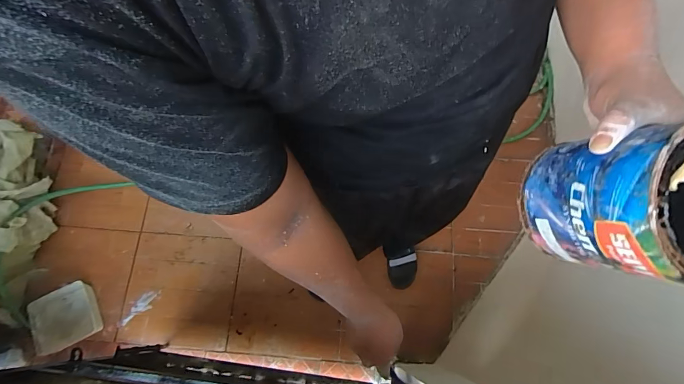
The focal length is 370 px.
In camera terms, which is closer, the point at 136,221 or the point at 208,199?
the point at 208,199

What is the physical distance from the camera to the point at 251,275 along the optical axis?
1416 mm

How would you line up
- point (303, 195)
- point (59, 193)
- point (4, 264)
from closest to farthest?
1. point (303, 195)
2. point (4, 264)
3. point (59, 193)

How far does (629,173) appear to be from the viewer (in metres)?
0.231

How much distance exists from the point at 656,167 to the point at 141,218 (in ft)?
5.268

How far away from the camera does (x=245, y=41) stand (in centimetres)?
17.0

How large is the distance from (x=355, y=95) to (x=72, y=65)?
5.94 inches

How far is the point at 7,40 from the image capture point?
0.427 feet

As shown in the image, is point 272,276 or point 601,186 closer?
point 601,186

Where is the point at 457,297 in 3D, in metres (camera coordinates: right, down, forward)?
(0.439, 0.401, 1.399)

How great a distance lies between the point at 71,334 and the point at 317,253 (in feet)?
4.429

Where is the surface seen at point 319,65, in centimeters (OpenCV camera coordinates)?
(-1.2, -6.8, 19.6)

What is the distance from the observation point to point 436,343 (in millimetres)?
1346

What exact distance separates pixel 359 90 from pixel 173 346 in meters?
1.405

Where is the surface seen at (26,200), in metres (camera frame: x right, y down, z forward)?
(-1.132, 0.031, 1.326)

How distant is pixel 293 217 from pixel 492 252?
48.07 inches

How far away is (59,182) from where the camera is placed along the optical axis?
1477mm

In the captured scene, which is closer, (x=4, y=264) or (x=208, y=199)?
(x=208, y=199)

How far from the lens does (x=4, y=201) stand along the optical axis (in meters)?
1.225

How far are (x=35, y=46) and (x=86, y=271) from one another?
154.9cm

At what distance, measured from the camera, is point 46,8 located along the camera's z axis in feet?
0.410

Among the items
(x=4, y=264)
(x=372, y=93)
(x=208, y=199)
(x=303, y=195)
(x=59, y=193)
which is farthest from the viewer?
(x=59, y=193)

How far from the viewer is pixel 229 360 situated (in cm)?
129.2
